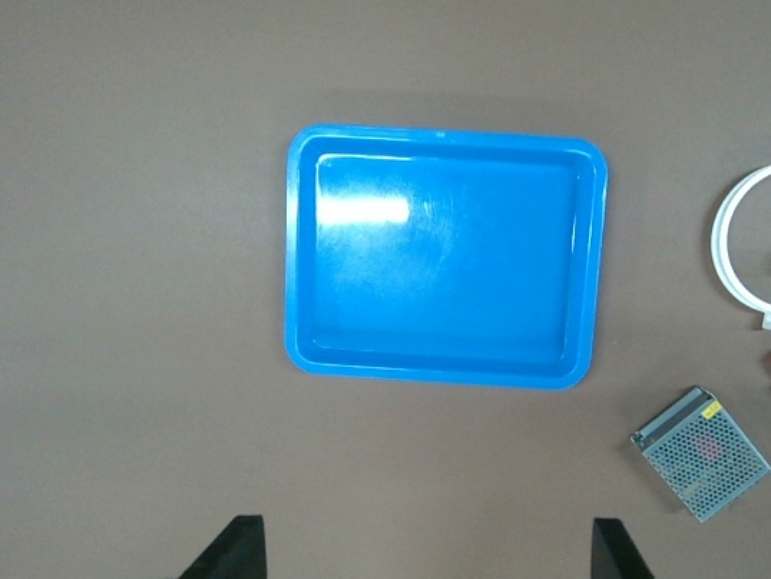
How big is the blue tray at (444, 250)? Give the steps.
Physical size ≈ 33.3 cm
Edge pixels: (287, 245), (598, 266)
Size in pixels = √((598 - 287)² + (266 - 245)²) = 312 px
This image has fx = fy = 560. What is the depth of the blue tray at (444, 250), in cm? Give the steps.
Depth = focal length · physical size / size in pixels = 560 · 33.3 / 312 = 59.8 cm
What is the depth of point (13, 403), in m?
0.649
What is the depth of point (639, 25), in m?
0.578
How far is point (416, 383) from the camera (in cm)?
63.9
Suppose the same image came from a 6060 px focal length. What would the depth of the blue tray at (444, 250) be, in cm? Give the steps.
Depth = focal length · physical size / size in pixels = 6060 · 33.3 / 312 = 646.8 cm
